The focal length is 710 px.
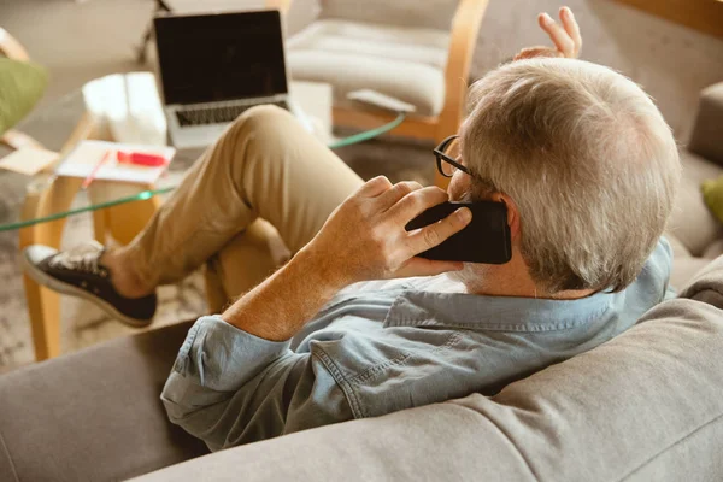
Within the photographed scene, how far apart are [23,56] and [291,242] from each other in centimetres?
143

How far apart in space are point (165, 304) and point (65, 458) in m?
0.99

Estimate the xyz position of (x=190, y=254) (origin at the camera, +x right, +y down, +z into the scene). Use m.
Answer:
(-0.38, 0.03, 1.57)

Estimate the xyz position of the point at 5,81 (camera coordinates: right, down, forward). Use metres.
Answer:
(-1.00, -0.45, 1.98)

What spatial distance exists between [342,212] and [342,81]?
1519 mm

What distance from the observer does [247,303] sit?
101cm

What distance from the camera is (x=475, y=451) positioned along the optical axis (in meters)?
0.70

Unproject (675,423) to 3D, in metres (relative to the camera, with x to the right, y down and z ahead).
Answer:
(0.33, 0.19, 0.74)

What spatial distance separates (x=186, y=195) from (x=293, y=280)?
2.22ft

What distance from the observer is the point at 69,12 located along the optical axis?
13.4 ft

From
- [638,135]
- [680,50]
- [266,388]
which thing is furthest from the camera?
[680,50]

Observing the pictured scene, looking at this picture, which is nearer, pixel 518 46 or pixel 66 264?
pixel 66 264

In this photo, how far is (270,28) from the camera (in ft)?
6.68

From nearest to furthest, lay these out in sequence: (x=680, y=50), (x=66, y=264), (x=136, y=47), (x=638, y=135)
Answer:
(x=638, y=135), (x=66, y=264), (x=680, y=50), (x=136, y=47)

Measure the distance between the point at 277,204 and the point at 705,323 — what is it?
2.79 ft

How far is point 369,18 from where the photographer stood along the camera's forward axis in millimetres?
2928

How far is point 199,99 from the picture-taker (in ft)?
6.66

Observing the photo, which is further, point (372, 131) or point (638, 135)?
point (372, 131)

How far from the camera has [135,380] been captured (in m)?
1.24

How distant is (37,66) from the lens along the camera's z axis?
2.22m

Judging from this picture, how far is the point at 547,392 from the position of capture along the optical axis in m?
0.77

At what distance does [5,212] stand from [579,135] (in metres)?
1.29
